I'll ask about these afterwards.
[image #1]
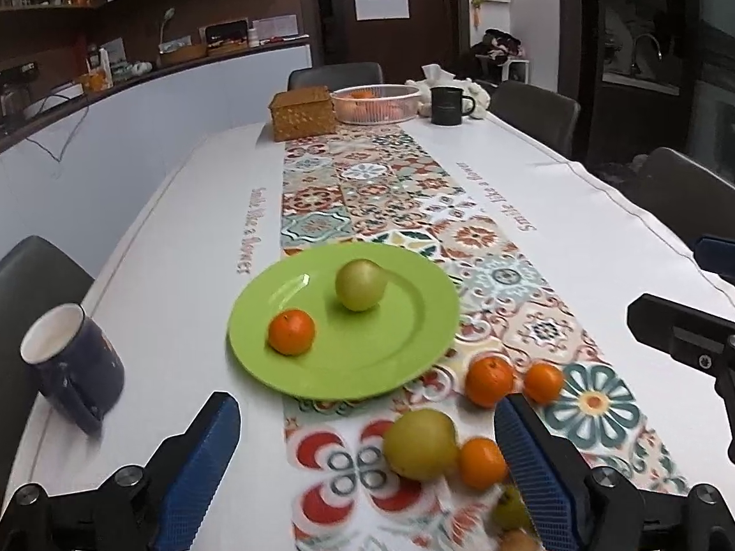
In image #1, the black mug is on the left.
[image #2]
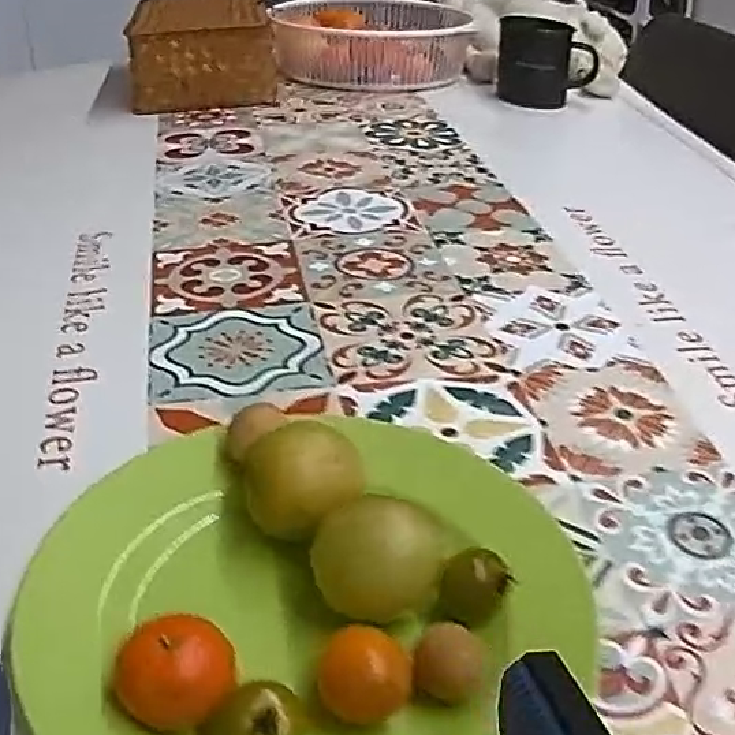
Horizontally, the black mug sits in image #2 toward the right.
